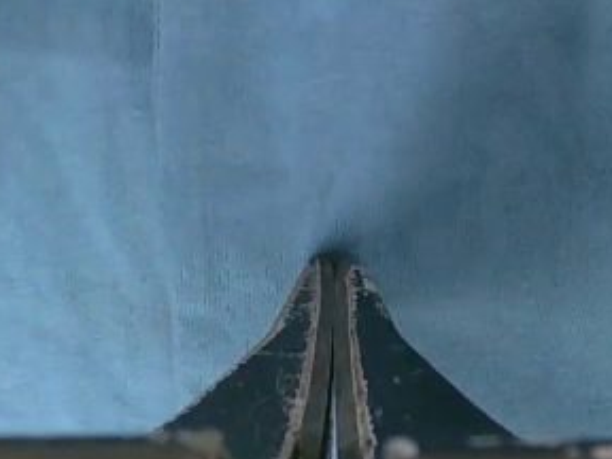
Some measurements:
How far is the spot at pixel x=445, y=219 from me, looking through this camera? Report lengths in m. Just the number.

0.139

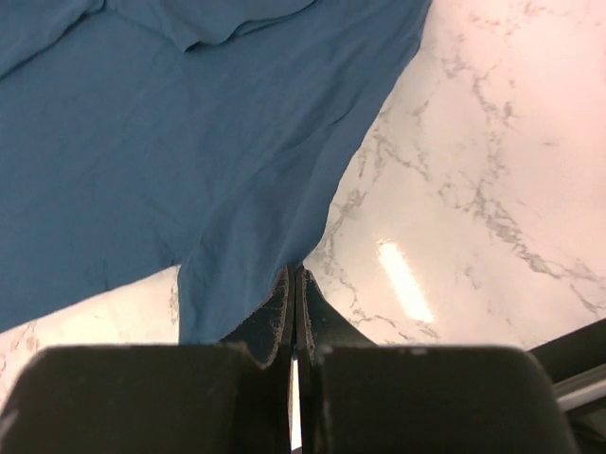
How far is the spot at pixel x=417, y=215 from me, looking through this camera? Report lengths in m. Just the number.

0.292

